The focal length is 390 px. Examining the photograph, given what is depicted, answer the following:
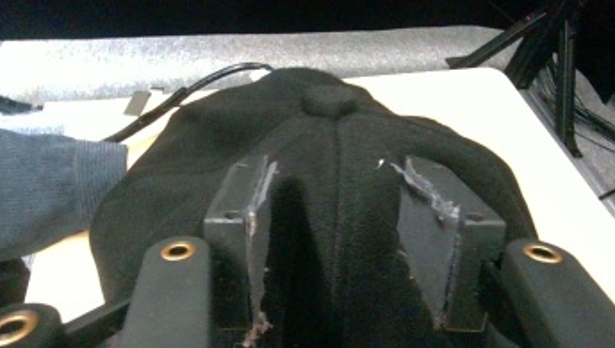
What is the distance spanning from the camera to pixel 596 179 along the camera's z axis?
1271 millimetres

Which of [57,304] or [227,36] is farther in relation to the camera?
[227,36]

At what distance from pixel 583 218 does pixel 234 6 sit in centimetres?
117.5

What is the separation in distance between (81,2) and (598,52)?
5.347ft

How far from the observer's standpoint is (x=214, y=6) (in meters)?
1.266

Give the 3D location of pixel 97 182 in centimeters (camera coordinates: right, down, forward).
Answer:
(-19.9, 0.8, 36.0)

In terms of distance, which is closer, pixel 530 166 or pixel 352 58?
pixel 530 166

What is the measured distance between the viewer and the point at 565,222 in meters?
0.427

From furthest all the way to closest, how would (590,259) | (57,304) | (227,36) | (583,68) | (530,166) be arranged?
(227,36) → (583,68) → (530,166) → (590,259) → (57,304)

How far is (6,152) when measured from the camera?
1.099 ft

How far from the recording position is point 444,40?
1559 millimetres

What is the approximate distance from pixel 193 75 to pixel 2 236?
3.728 ft

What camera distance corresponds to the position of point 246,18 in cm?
132.0

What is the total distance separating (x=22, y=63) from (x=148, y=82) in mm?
496

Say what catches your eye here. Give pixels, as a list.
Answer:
- black cap [321,118]

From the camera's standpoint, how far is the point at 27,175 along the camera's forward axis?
1.102 feet

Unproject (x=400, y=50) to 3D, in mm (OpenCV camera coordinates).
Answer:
(358, -476, 1502)

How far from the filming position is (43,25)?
1250 millimetres
